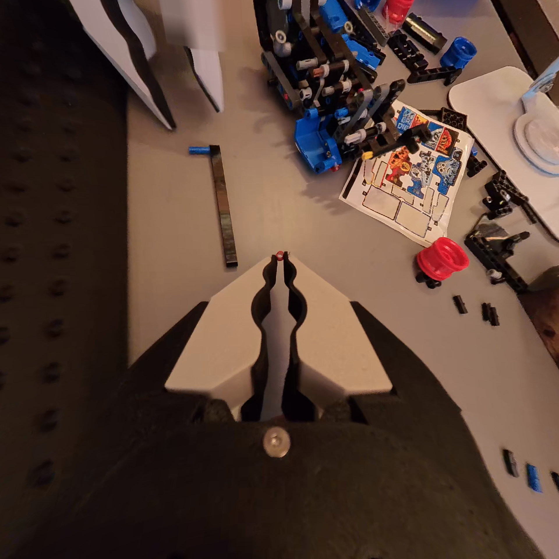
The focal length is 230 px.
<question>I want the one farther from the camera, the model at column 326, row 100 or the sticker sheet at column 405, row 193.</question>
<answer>The sticker sheet is deeper.</answer>
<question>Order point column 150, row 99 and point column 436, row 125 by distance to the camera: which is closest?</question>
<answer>The nearer one is point column 150, row 99.</answer>
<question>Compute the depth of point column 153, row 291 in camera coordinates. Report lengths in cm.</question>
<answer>15.6 centimetres.</answer>
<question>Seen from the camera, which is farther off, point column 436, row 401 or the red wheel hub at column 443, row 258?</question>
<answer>It would be the red wheel hub at column 443, row 258.</answer>
